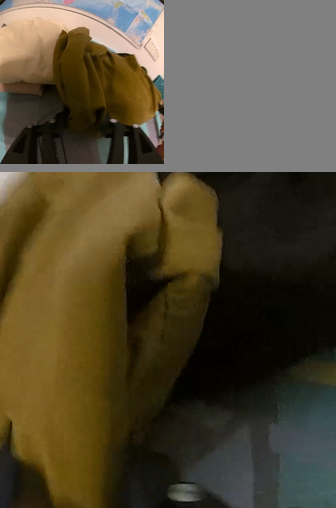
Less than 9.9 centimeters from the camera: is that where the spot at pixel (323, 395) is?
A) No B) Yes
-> A) No
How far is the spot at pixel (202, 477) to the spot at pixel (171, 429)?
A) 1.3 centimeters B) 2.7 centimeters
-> B) 2.7 centimeters
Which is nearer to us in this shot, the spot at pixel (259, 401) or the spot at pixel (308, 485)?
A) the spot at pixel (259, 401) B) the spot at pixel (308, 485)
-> B) the spot at pixel (308, 485)
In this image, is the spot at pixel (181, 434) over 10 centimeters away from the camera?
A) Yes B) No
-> A) Yes
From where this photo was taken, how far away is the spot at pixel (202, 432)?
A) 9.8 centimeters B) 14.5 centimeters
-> B) 14.5 centimeters
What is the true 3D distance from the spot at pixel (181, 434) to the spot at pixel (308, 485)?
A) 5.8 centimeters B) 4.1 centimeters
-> A) 5.8 centimeters
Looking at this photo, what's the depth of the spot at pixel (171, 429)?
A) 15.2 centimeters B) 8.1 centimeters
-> A) 15.2 centimeters
